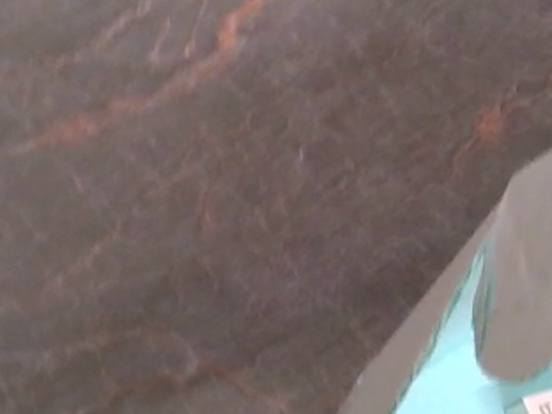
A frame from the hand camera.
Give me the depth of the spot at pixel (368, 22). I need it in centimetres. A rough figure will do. 31 cm.
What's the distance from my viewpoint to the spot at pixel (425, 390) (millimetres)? 227 mm.
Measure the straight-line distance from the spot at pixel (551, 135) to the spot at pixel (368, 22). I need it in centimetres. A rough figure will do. 9 cm.
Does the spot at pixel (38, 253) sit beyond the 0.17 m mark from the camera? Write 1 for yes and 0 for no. 1
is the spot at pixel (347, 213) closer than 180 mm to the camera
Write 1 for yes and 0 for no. 0
